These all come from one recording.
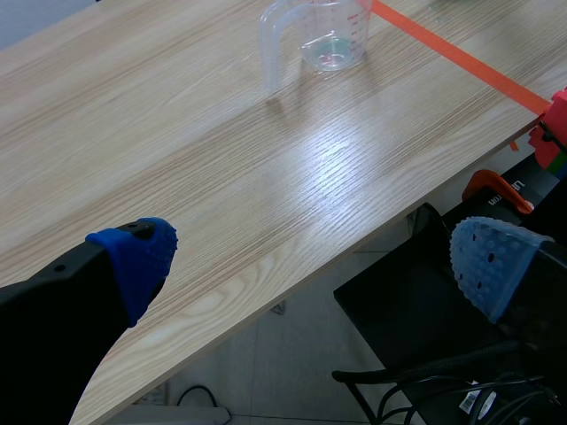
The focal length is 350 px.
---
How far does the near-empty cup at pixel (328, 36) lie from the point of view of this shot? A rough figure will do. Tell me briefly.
The camera is 0.35 m from the near-empty cup at pixel (328, 36).
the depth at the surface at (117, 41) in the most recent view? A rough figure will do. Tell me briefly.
I'd say 0.50 m.
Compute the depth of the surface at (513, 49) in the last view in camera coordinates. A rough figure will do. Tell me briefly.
It's 0.36 m away.
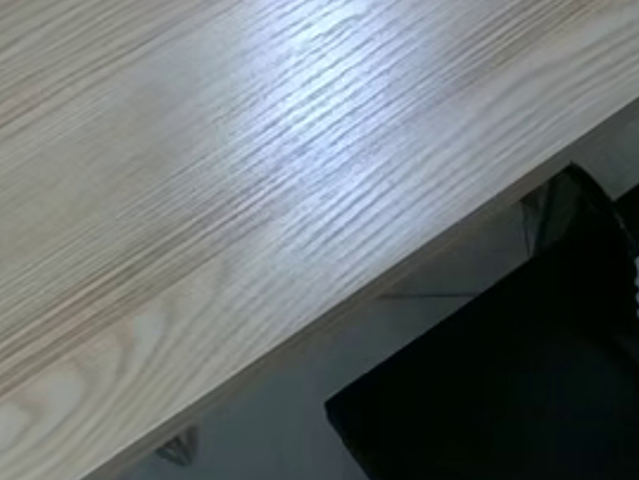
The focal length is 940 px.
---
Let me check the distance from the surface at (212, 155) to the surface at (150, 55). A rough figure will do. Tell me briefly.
It comes to 0.05 m.
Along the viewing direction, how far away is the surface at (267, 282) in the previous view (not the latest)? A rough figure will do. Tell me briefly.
Roughly 0.29 m.
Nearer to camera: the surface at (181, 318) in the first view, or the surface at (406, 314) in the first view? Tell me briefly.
That's the surface at (181, 318) in the first view.
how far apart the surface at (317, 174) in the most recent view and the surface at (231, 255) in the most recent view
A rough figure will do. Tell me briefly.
About 0.04 m.
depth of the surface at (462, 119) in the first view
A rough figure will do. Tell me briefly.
Somewhere near 0.33 m.
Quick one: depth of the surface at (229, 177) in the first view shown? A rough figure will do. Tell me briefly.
Looks like 0.35 m.
